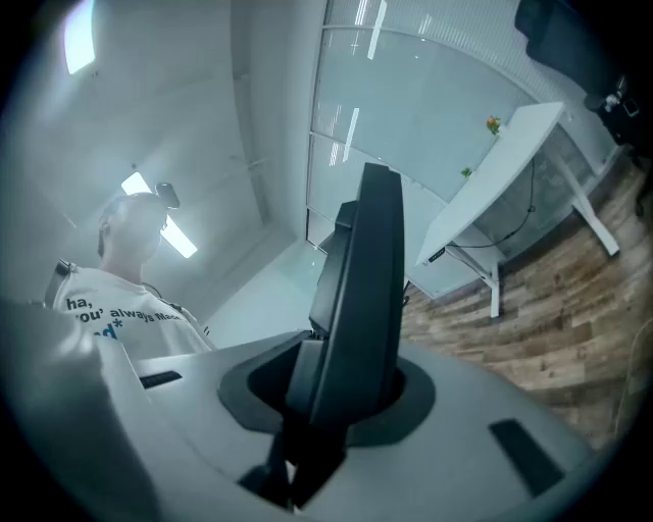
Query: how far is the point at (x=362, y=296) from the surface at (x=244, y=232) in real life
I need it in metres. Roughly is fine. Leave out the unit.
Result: 3.2
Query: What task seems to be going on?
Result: Unclear; no handling is visible
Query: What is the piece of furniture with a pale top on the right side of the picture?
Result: A white table
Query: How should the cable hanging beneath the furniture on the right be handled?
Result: Move it gently and avoid pulling or snagging it.
